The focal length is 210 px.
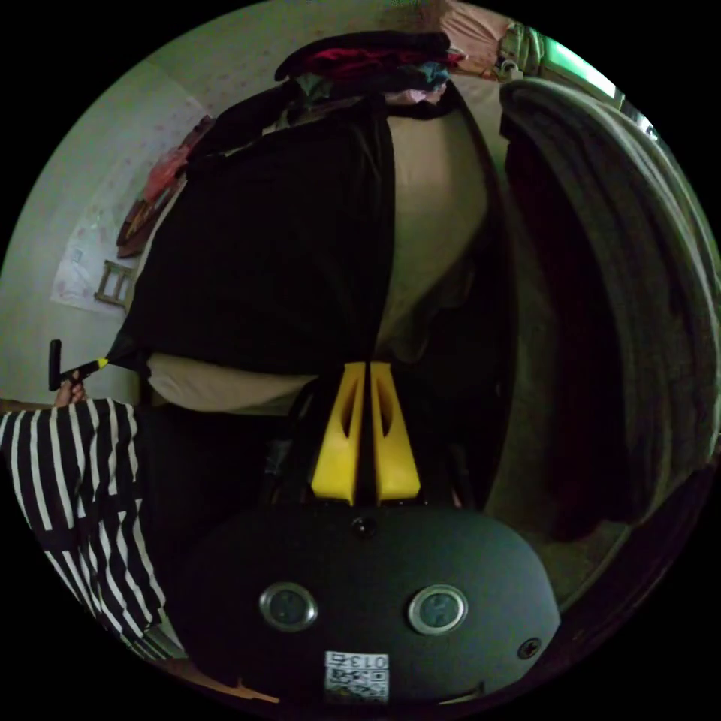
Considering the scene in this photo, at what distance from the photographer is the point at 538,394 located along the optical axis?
11.6 centimetres

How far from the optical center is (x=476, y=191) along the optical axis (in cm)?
19.0

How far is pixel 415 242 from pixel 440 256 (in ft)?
0.105

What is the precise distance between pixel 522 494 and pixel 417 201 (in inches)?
12.53

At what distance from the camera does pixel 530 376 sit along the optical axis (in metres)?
0.120

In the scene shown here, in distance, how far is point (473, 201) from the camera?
19.1 centimetres

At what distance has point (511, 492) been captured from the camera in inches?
4.62

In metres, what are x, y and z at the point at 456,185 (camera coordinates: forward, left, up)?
(0.198, -0.120, 0.235)

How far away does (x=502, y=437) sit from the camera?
128 millimetres

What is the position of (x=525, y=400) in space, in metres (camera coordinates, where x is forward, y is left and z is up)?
(0.121, -0.112, -0.023)

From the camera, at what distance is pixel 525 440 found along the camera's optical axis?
0.118 m

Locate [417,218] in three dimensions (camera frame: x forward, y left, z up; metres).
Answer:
(0.209, -0.063, 0.176)

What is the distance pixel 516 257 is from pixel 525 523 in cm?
20.9

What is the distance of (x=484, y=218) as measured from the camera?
187 mm

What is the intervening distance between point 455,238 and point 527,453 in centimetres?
21.9

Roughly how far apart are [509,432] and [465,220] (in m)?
0.227

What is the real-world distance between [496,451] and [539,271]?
141 millimetres

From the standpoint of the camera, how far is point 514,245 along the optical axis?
0.128m
